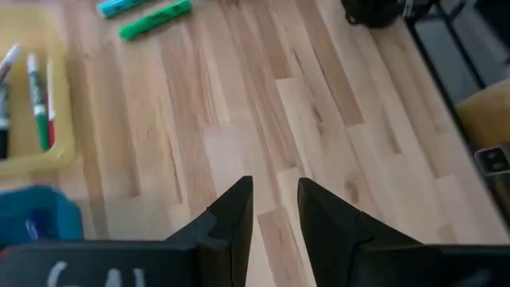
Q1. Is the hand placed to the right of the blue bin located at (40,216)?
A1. yes

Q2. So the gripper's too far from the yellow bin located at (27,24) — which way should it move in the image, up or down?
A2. up

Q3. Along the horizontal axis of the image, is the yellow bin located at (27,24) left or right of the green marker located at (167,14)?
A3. left

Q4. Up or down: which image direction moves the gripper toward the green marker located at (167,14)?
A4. up

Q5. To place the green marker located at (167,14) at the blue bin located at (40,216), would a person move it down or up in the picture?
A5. down

